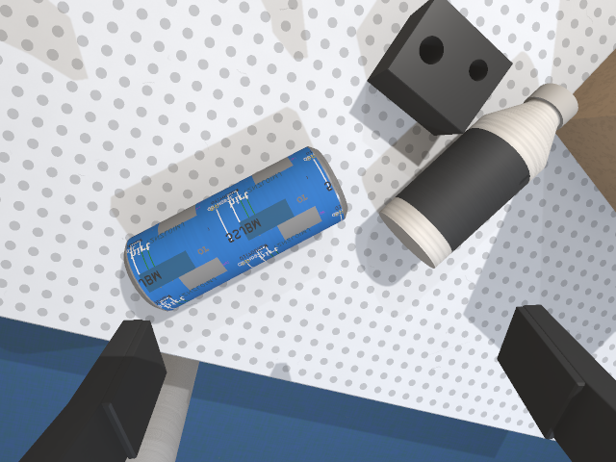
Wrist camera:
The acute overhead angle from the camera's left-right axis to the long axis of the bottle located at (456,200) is 43°.
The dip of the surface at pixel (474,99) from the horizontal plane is 0°.
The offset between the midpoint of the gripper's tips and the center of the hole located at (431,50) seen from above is 14.3 cm.
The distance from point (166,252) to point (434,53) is 20.4 cm.
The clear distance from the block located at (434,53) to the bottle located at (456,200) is 0.6 cm.
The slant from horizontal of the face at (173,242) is 34°.
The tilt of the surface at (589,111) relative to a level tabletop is 90°.
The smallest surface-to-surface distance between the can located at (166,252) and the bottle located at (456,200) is 2.6 cm.
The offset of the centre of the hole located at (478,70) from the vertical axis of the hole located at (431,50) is 3.3 cm.
